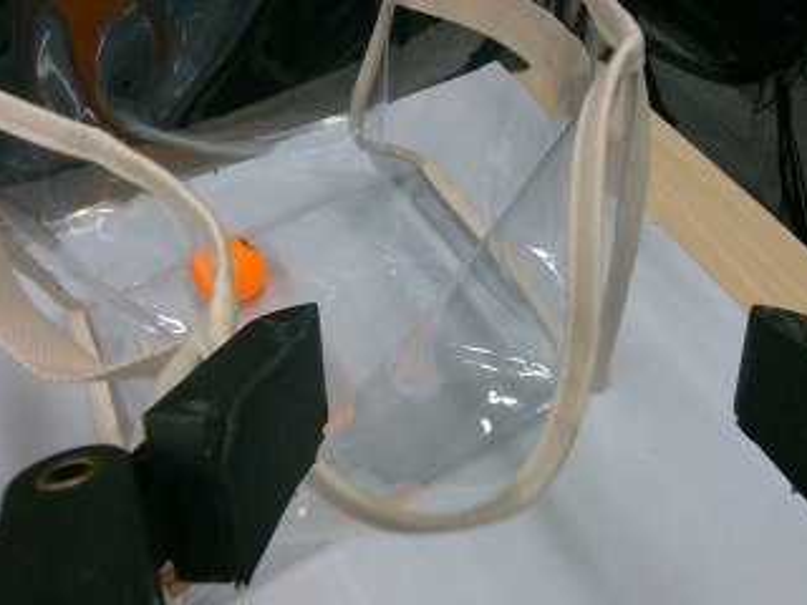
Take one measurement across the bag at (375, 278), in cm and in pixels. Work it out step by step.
Actual span ~ 21.5 cm
Edges: (0, 344), (636, 233)
Span in the image = sqrt((636 - 0)**2 + (344 - 233)**2) = 646 px
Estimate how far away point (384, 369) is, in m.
0.32
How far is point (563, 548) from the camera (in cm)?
27.5
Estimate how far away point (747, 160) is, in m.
1.31
